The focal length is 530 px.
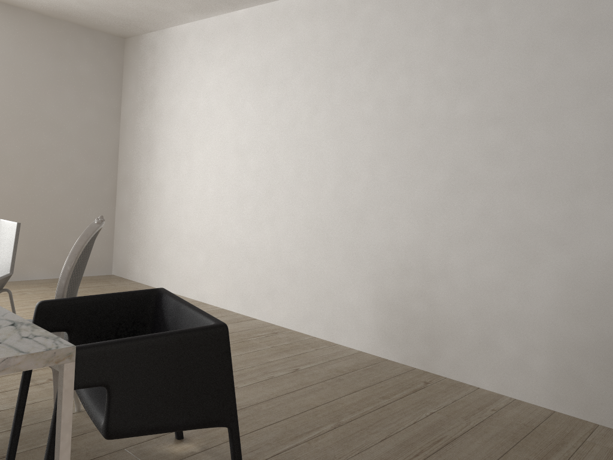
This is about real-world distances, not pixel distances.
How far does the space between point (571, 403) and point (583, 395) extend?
8 cm

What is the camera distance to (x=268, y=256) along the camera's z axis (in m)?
3.96

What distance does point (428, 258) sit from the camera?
309cm

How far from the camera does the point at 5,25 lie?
14.7ft

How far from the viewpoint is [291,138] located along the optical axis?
3808 mm

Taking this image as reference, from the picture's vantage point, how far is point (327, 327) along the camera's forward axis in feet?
11.8

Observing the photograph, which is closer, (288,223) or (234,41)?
(288,223)

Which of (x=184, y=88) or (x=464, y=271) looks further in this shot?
(x=184, y=88)

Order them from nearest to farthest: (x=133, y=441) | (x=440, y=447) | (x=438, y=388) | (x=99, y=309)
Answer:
(x=99, y=309) < (x=133, y=441) < (x=440, y=447) < (x=438, y=388)

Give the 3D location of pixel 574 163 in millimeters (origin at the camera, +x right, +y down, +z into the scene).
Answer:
(1302, -324, 2580)

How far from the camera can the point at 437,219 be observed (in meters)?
3.06

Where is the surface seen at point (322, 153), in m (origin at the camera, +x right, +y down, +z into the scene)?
(0.11, -0.52, 3.62)

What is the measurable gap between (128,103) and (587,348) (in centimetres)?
451

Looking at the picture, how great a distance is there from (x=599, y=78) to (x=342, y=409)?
1.97m

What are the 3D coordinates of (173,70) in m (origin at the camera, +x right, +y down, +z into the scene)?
(-1.19, -1.43, 4.76)

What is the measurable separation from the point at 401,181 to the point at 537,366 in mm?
1267

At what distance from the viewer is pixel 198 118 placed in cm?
452

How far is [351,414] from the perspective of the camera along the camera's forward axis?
240cm

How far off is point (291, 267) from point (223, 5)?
6.85ft

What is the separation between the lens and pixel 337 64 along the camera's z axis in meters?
3.54

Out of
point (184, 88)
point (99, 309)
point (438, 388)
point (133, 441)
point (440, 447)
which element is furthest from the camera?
point (184, 88)

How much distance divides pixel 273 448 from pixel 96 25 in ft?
14.3

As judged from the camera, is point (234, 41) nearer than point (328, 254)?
No
